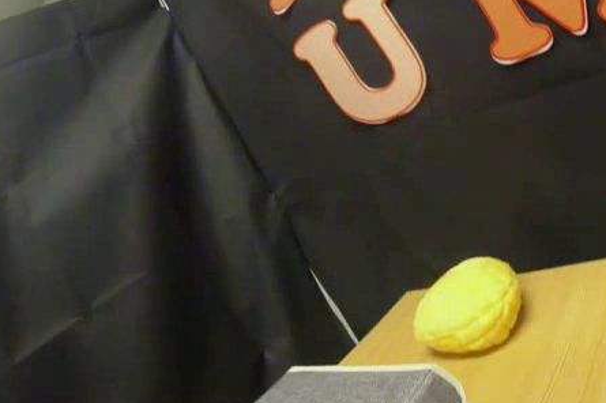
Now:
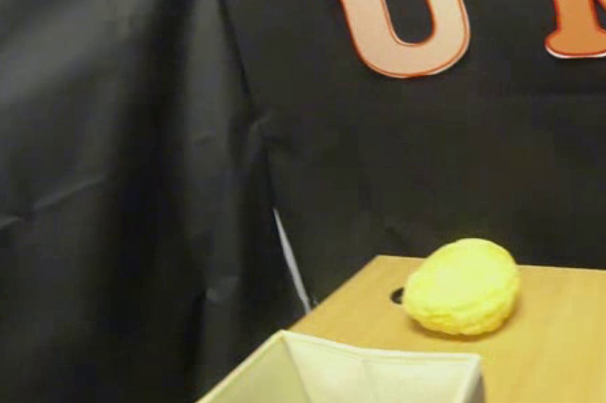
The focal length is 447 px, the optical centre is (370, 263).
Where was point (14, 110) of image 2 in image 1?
[51, 222]
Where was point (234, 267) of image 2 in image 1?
[284, 328]
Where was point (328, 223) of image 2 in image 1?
[360, 273]
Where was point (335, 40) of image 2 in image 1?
[317, 101]
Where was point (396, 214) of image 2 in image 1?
[424, 250]
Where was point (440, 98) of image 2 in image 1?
[423, 132]
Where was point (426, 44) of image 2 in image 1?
[392, 84]
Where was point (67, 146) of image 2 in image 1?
[107, 245]
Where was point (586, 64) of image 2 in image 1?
[535, 62]
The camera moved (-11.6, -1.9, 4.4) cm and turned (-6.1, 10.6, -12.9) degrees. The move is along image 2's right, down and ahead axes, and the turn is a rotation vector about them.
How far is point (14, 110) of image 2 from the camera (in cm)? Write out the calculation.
Match in image 1: (51, 222)
Lens distortion: too large to triangulate
Estimated depth ~ 63.8 cm
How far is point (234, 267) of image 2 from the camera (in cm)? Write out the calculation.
Match in image 1: (284, 328)
Lens distortion: too large to triangulate
Estimated depth ~ 101.2 cm
